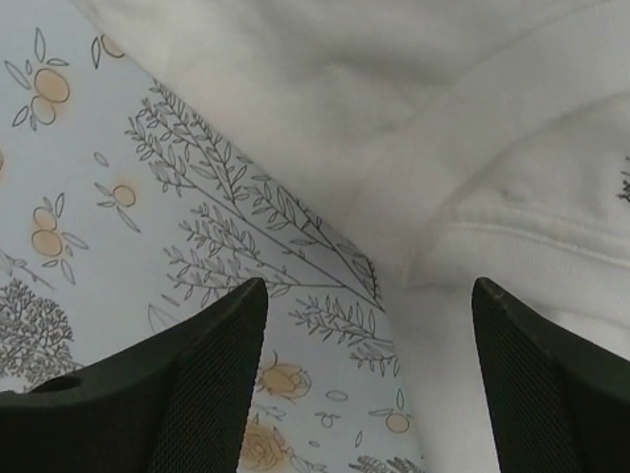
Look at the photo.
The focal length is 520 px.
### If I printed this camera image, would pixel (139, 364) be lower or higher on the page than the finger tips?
lower

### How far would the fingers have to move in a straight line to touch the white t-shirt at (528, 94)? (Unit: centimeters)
7.0

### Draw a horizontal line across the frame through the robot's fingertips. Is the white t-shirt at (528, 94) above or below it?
above

